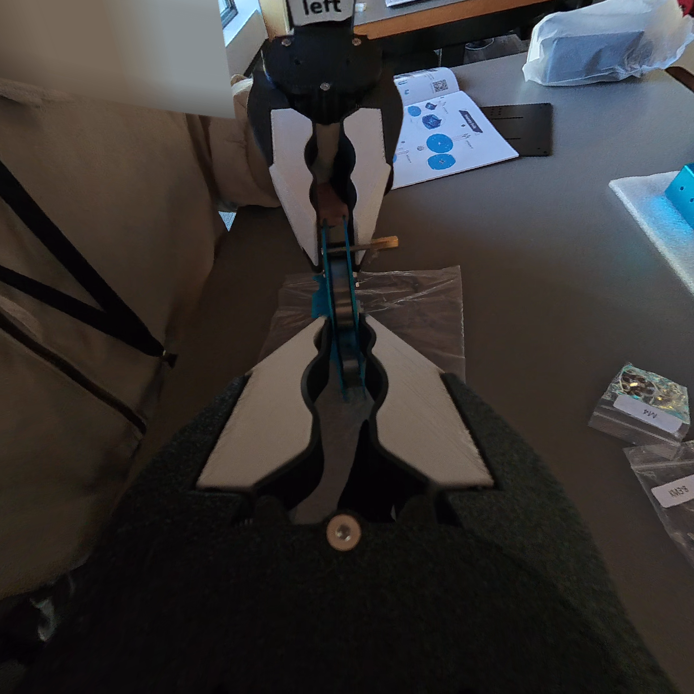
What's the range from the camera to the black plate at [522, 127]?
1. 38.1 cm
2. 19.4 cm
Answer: 1. 38.1 cm
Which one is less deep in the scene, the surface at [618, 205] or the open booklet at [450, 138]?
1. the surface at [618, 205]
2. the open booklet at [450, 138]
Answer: 1. the surface at [618, 205]
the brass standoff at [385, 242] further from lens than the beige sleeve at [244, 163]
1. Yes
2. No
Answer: 2. No
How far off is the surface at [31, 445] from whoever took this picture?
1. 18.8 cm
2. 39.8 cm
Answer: 1. 18.8 cm
